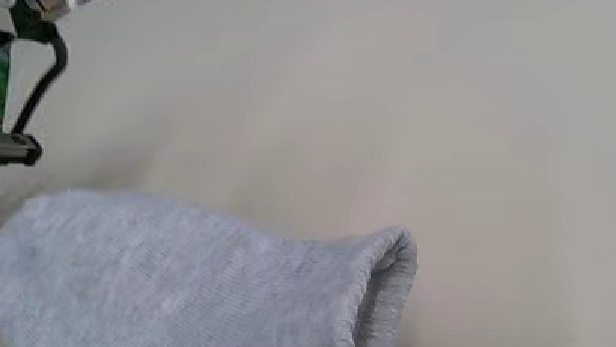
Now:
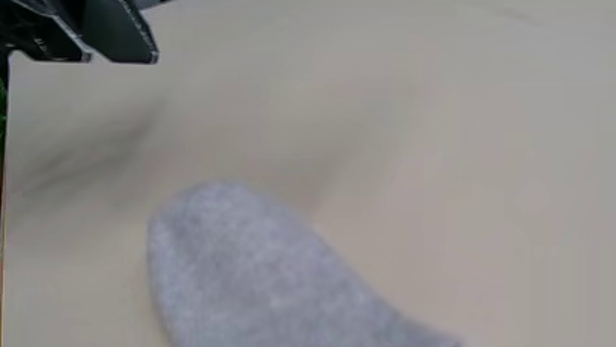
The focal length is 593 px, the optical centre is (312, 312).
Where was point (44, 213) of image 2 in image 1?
hidden
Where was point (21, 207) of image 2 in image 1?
hidden
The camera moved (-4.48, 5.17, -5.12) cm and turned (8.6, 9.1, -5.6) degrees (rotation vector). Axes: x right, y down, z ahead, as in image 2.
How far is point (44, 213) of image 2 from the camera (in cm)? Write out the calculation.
Match in image 1: hidden, so can't triangulate
Estimated depth ≈ 35.9 cm
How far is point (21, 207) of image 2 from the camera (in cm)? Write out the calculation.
Match in image 1: hidden, so can't triangulate
Estimated depth ≈ 37.0 cm
